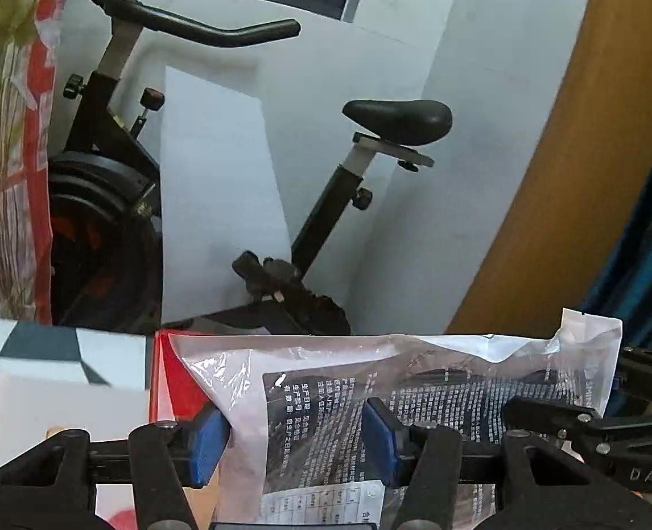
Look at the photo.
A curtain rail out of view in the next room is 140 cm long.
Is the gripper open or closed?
The gripper is open.
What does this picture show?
Black gripper jaws with blue pads are near a plastic packet with printed text, with an exercise bike standing by a pale wall behind.
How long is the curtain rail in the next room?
140 cm
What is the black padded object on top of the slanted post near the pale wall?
It is the saddle of an exercise bike.
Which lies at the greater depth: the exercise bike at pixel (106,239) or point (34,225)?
the exercise bike at pixel (106,239)
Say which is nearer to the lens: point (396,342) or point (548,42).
point (396,342)
